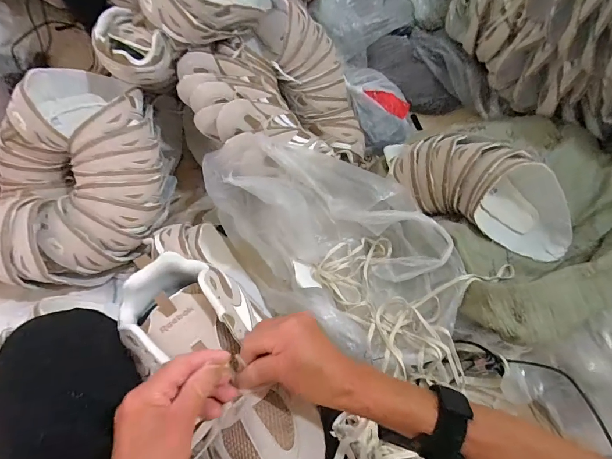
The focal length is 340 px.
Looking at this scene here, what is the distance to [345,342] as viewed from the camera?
0.59 m

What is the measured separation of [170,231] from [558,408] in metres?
0.76

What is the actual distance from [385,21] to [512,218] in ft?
2.25

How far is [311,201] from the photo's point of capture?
690mm

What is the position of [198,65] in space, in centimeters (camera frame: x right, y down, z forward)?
(-22.8, -34.7, 71.7)

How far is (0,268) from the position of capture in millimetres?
538

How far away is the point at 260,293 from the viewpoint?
72.1 cm

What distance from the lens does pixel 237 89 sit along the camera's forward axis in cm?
70.8

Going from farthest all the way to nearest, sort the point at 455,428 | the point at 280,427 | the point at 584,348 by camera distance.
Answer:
the point at 584,348
the point at 280,427
the point at 455,428

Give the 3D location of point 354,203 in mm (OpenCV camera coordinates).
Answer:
(98, -52, 681)

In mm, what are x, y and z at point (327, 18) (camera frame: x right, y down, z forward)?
(63, -625, 1007)

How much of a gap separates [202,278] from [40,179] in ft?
1.94

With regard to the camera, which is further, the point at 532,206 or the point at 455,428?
the point at 532,206

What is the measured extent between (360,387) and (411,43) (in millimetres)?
1017

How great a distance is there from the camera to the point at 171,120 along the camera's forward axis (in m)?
0.88

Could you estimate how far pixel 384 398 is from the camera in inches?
10.55

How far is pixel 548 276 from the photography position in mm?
582

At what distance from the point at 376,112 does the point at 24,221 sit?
78.3cm

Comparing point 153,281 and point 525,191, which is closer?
point 153,281

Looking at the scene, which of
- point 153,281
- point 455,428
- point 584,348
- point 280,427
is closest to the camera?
point 455,428

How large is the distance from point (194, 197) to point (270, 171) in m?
0.26

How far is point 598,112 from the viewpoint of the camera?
0.77 meters

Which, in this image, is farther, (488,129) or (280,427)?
(488,129)
